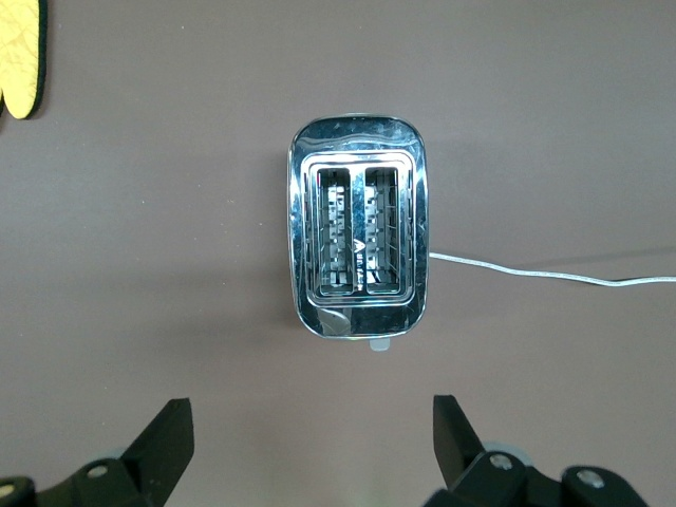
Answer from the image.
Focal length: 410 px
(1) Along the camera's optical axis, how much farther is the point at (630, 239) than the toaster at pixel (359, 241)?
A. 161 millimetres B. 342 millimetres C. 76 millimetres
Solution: A.
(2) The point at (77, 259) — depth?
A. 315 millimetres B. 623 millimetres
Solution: B.
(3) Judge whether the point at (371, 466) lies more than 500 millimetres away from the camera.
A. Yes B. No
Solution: A.
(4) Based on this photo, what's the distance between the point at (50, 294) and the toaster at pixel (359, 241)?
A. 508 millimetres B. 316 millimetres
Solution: A.
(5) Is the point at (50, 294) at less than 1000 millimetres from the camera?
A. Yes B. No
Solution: A.
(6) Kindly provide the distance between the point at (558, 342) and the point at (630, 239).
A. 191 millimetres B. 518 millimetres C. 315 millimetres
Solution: A.
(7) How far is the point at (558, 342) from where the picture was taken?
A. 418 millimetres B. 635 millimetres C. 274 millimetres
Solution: B.
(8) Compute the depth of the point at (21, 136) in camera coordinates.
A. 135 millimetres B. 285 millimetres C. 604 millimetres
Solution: C.
